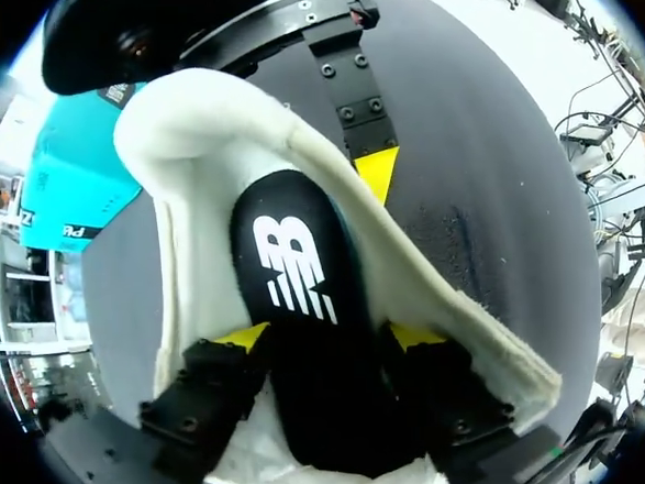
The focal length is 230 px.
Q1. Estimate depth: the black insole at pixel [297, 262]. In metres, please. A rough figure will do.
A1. It's roughly 0.11 m from the lens.

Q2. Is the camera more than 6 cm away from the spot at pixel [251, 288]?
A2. Yes.

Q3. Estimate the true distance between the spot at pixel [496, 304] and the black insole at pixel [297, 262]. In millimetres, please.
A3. Approximately 123 mm.

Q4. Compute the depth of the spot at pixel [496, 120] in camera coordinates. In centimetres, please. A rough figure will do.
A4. The depth is 12 cm.

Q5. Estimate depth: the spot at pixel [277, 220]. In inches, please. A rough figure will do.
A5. Roughly 4 in from the viewpoint.

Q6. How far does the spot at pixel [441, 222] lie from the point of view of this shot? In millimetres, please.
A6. Close to 126 mm.

